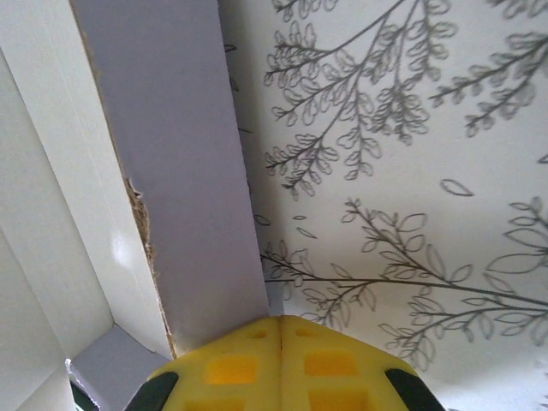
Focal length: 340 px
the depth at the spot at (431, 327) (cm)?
7.8

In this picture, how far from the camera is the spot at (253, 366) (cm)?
6.9

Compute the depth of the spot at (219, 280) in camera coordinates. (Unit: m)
0.082

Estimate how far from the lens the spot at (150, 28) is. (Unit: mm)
62

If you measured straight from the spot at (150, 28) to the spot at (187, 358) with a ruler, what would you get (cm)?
6.5

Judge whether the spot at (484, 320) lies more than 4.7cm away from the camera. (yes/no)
yes

